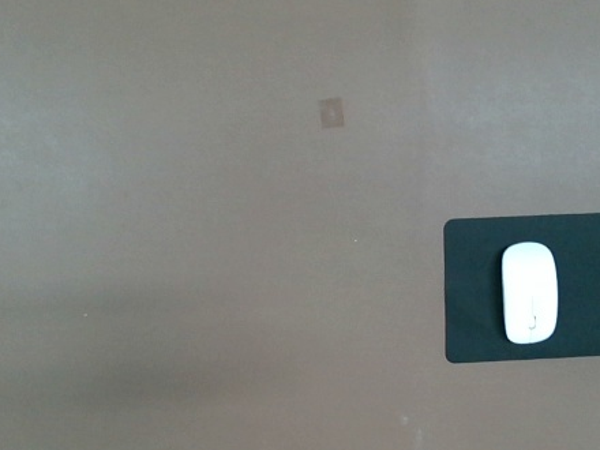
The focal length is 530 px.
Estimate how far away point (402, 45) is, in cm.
53.9
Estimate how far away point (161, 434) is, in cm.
60.6
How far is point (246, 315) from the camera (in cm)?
58.4
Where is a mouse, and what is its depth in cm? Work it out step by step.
Location: (529, 293)
Edge pixels: (527, 241), (532, 342)
Size in pixels = sqrt((532 - 527)**2 + (342 - 241)**2) = 101 px
True size ~ 11.1 cm
Distance from the camera = focal length * true size / size in pixels = 530 * 11.1 / 101 = 58.2 cm
